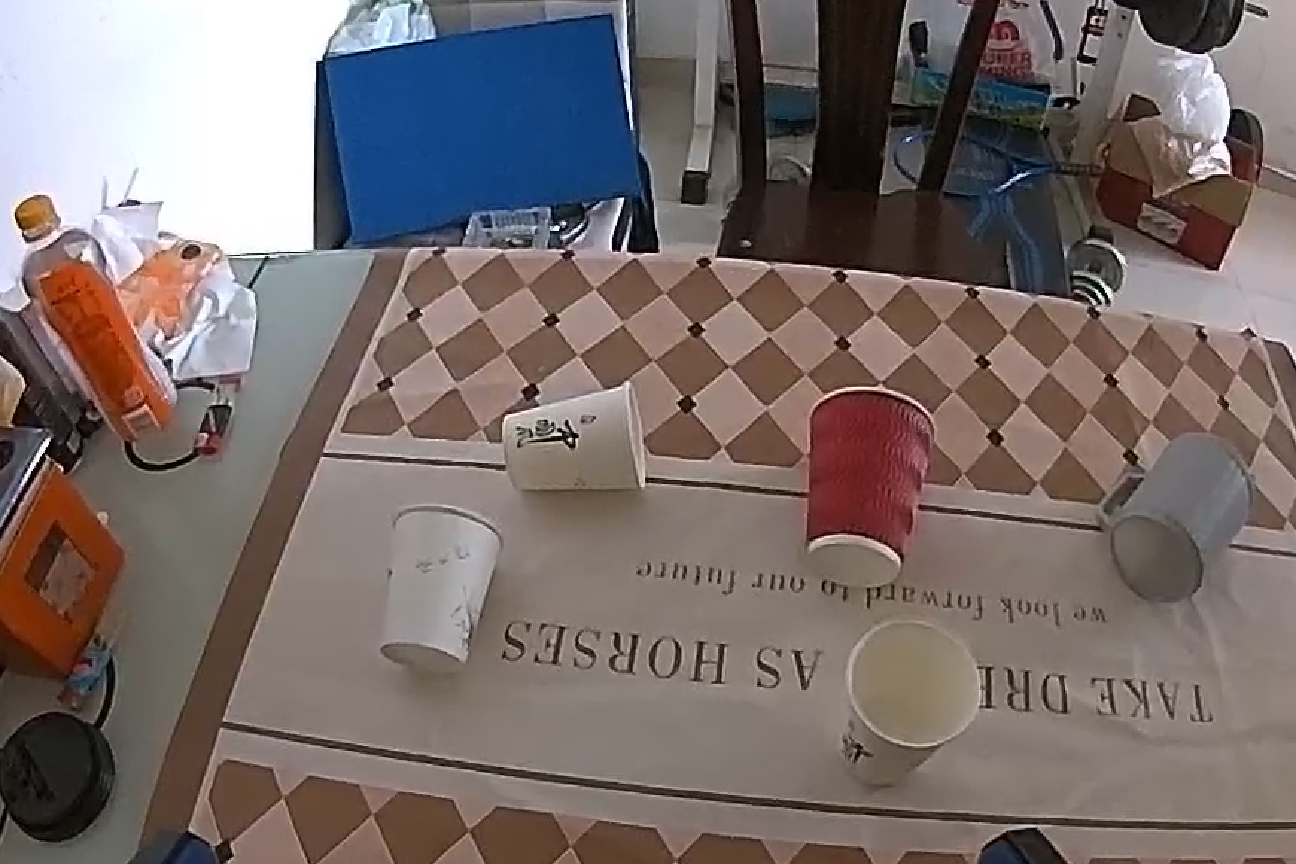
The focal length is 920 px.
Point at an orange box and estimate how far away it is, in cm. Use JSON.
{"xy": [36, 563], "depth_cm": 54.1}
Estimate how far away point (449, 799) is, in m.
0.530
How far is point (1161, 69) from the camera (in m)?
1.638
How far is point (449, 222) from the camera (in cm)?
126.6
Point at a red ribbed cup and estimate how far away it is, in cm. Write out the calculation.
Position in the image: (867, 483)
Edges: (860, 586), (873, 388)
Size in the image = √((873 - 860)² + (586 - 388)²) = 198 px
Physical size ≈ 12.9 cm
Depth = focal length · physical size / size in the image = 920 · 12.9 / 198 = 59.9 cm
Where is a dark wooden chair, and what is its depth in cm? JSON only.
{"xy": [863, 63], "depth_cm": 120.1}
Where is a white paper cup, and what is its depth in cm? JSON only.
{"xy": [903, 700], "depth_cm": 47.7}
